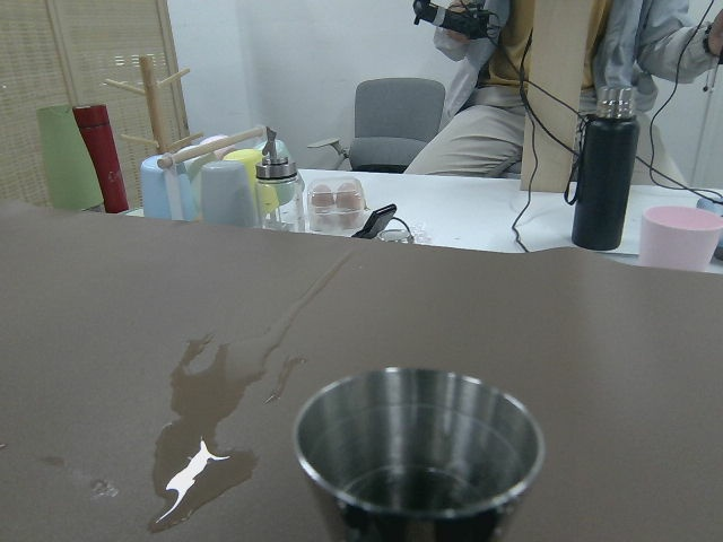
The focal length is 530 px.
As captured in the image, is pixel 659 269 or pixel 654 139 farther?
pixel 654 139

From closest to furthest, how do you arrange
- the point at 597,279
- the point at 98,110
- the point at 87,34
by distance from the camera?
1. the point at 597,279
2. the point at 98,110
3. the point at 87,34

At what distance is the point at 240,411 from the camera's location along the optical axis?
12.57 inches

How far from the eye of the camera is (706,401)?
309 mm

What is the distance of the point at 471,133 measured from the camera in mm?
1358

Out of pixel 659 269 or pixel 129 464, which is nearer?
pixel 129 464

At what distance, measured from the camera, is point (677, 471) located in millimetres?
262

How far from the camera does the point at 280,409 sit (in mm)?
320

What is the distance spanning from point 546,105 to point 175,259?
0.772 metres

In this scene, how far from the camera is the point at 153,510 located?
25.5 centimetres

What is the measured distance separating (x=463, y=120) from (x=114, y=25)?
1.103 metres

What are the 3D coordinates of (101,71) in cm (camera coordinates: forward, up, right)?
(157.4, 60.8, -78.4)

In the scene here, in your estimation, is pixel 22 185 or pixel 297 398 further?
pixel 22 185

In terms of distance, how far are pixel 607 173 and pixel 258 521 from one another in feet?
2.207

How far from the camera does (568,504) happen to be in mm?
248

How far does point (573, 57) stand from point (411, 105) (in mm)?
1319

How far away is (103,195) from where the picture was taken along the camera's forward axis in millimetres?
856

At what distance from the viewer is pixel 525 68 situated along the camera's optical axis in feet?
3.311

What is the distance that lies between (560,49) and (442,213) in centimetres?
37.5

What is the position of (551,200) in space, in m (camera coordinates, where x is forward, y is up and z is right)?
(1.003, 0.141, 0.362)

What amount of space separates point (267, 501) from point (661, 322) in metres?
0.310

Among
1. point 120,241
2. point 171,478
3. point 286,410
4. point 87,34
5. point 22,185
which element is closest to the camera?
point 171,478

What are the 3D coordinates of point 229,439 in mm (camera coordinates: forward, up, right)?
(297, -94, -75)
